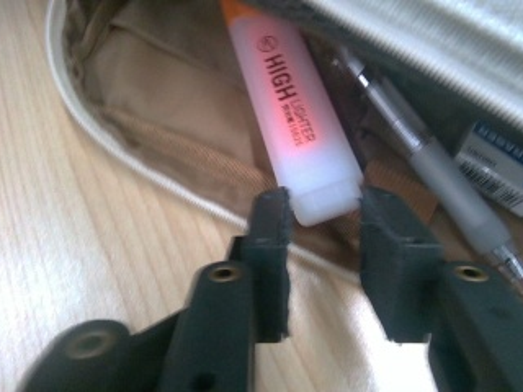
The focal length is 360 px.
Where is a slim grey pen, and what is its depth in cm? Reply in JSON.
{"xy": [482, 227], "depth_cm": 11.1}
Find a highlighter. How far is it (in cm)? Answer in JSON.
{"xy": [314, 164], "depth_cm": 9.7}
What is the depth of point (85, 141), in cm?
13.6
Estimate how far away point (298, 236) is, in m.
0.12
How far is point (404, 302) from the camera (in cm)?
7.4
